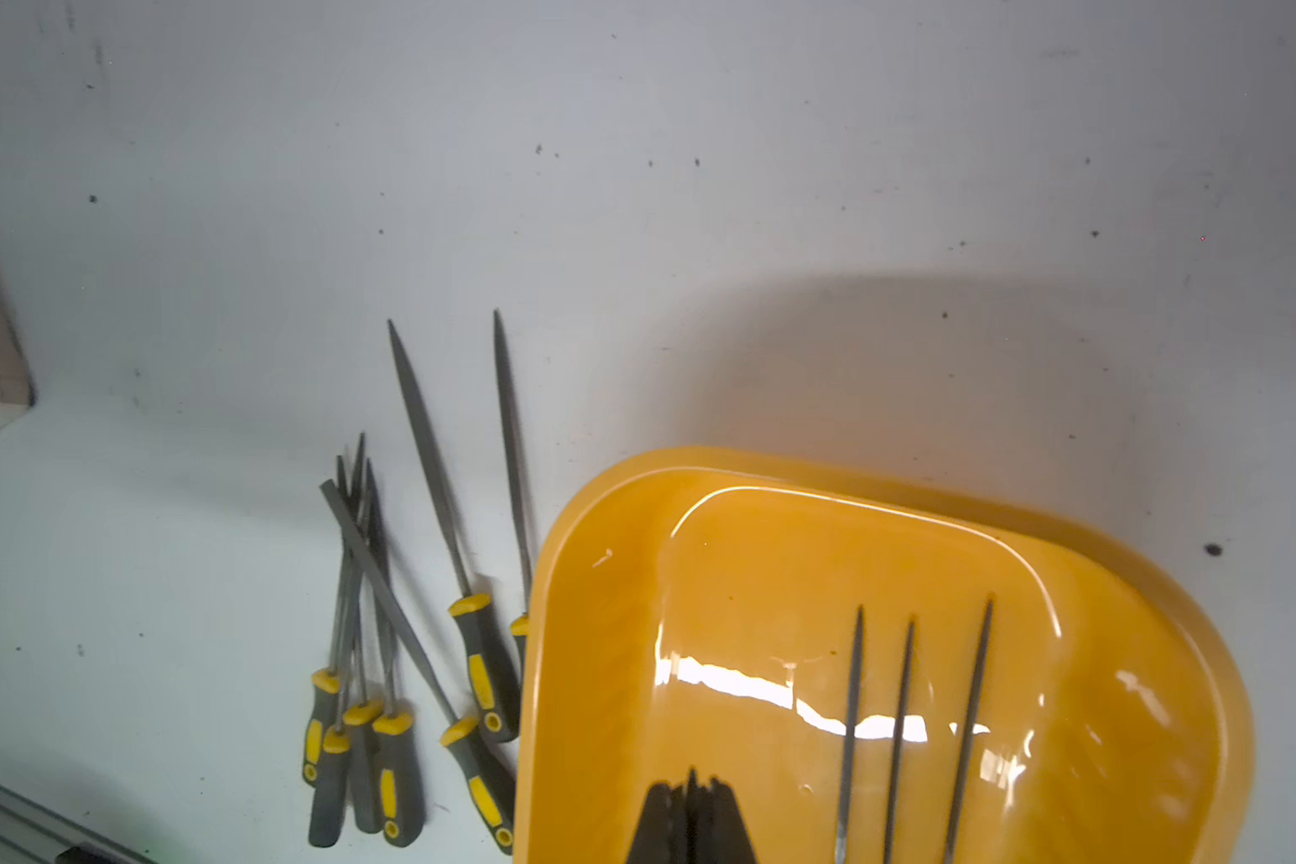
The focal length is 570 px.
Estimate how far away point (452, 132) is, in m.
0.22
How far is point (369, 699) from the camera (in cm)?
28.0
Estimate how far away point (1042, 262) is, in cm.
16.2
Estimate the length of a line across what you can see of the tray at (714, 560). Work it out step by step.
Actual span ≈ 16.8 cm
Edges: (522, 718), (1252, 761)
Span in the image = √((1252 - 522)² + (761 - 718)²) = 731 px
